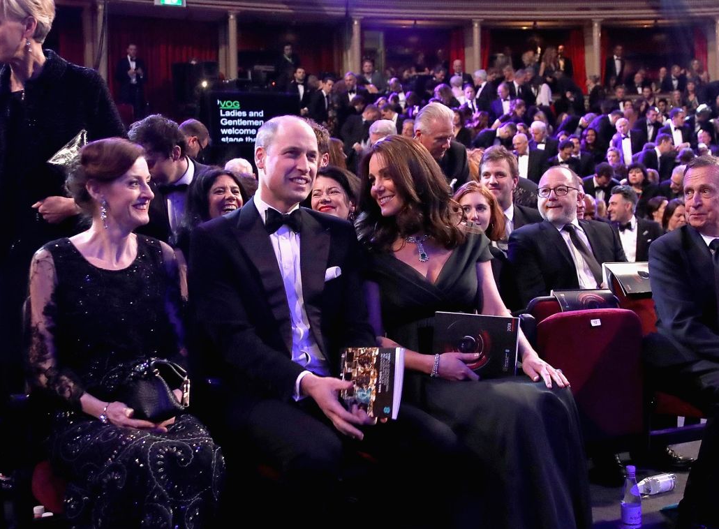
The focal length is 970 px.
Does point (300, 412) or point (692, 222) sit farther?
point (692, 222)

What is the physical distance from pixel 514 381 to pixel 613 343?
0.65m

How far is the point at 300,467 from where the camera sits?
262 centimetres

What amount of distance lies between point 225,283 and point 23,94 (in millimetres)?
852

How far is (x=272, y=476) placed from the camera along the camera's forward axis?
8.97 feet

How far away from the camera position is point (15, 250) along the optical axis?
9.92 ft

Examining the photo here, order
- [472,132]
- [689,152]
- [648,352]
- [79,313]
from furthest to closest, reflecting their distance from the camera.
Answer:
[472,132] > [689,152] > [648,352] > [79,313]

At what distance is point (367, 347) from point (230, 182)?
140 cm

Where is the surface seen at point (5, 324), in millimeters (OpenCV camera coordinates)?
(-1114, 188, 3057)

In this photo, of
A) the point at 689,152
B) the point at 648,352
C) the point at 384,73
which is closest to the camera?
the point at 648,352

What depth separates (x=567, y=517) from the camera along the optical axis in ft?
9.32

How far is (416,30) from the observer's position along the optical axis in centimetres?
1916

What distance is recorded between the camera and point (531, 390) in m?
2.88

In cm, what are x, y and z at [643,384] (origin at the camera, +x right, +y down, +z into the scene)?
(104, 44, 352)

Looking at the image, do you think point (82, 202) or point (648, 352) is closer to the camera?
point (82, 202)

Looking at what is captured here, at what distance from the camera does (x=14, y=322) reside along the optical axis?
120 inches

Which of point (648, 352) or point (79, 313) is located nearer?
point (79, 313)

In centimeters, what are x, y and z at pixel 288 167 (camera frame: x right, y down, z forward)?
(-21, -29, 294)

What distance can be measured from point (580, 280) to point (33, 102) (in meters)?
2.44

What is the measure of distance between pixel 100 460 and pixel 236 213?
88 centimetres

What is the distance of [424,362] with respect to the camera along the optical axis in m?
3.05

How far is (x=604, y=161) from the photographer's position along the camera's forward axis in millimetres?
11057

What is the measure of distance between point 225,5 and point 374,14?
2.76 metres
